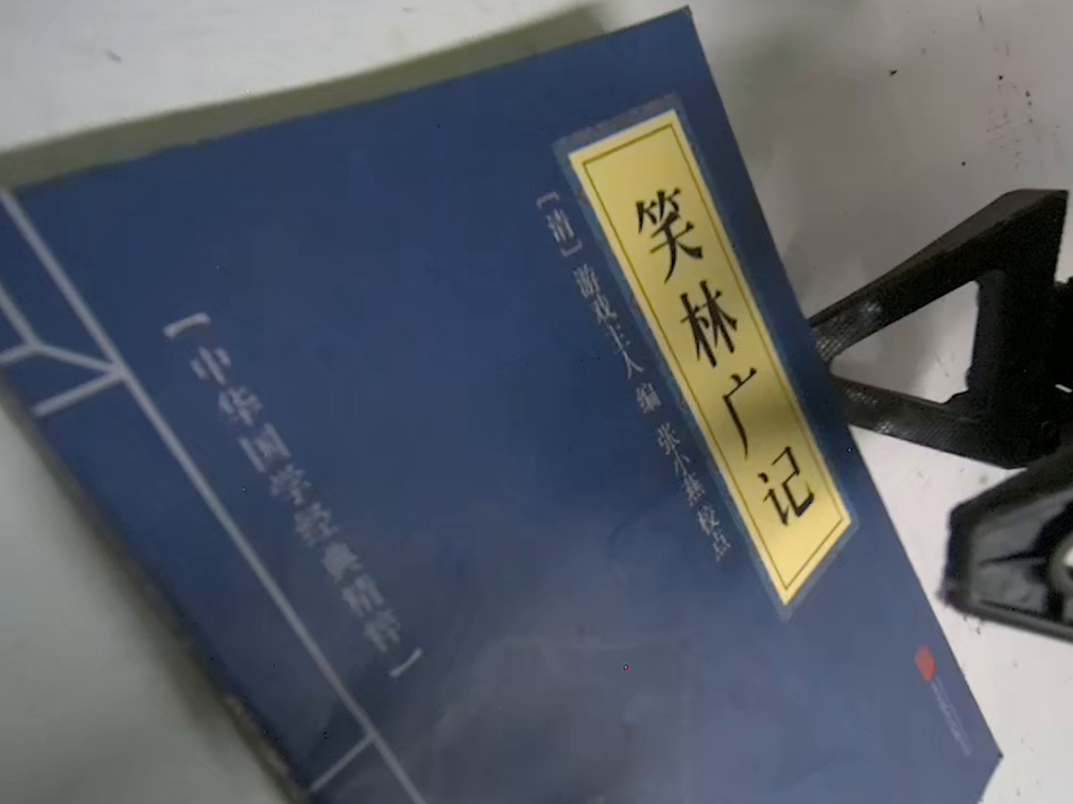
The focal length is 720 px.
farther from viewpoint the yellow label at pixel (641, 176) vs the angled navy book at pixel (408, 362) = The yellow label
